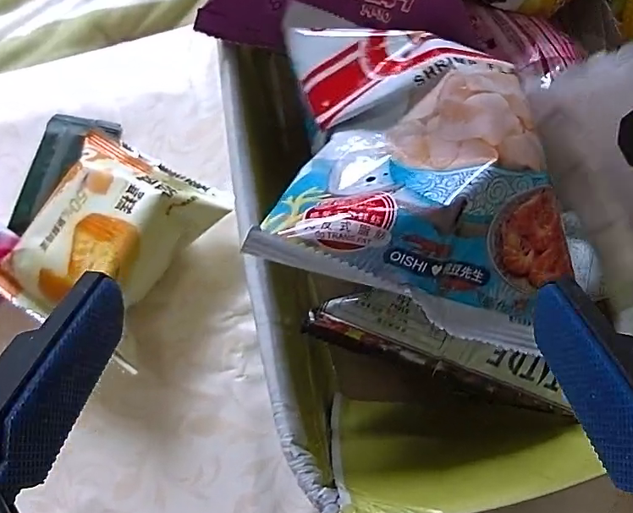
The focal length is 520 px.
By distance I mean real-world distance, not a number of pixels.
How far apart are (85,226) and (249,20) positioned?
13.2cm

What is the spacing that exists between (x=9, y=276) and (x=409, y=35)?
237 millimetres

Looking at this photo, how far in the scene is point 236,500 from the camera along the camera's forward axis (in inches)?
10.07

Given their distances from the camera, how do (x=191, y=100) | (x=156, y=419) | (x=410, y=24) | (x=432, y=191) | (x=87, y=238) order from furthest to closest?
(x=191, y=100) > (x=156, y=419) > (x=87, y=238) > (x=410, y=24) > (x=432, y=191)

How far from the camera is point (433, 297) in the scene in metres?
0.154

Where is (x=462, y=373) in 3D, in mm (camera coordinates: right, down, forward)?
(55, 47, 193)

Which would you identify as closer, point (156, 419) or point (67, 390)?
point (67, 390)

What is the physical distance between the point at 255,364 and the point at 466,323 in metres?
0.148

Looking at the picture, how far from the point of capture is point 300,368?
0.175 meters

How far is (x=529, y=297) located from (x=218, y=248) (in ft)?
0.614

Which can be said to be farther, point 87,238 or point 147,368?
point 147,368

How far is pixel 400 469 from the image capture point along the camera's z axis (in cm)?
18.3

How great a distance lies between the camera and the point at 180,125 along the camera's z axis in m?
0.319

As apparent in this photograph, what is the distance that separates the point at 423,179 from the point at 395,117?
0.025m

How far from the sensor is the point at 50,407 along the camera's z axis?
86 mm

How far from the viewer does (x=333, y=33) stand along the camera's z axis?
0.176 m

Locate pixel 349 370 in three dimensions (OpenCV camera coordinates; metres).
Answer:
(0.017, 0.060, 0.268)

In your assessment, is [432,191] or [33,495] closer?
[432,191]

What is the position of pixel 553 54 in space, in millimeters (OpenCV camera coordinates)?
(121, -98, 231)

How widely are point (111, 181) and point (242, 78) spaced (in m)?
0.104

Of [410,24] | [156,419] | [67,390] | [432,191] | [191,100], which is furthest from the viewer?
[191,100]

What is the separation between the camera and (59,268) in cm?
23.4

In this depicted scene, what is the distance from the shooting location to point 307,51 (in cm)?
17.8
